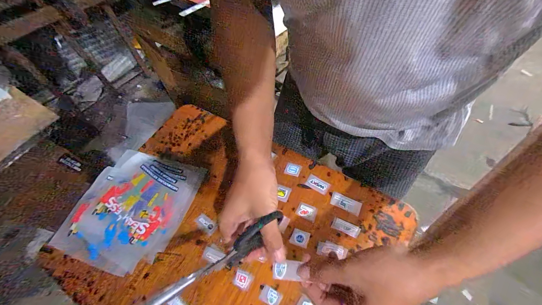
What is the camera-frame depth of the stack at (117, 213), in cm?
48.7
